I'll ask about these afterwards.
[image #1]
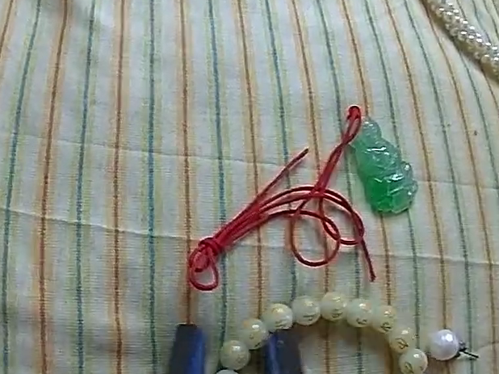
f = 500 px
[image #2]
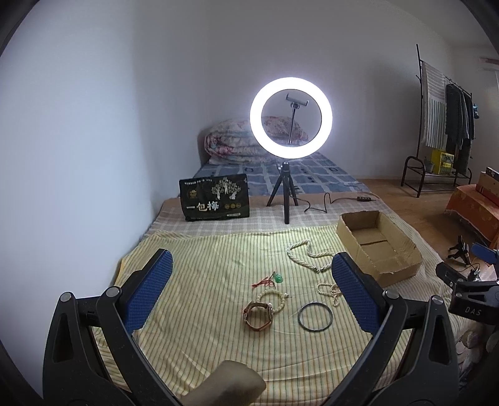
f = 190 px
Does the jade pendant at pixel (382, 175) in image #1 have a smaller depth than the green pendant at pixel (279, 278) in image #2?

yep

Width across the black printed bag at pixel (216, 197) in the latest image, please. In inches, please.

5.8 inches

